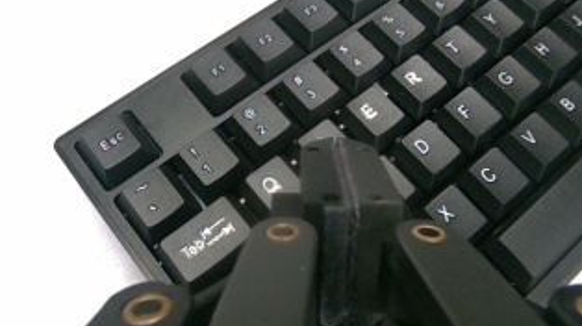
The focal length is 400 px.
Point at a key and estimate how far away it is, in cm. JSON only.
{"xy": [115, 149], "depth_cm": 11.4}
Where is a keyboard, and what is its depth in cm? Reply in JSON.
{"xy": [514, 93], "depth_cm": 12.4}
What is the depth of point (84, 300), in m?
0.121
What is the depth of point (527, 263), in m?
0.109
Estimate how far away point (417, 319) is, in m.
0.074
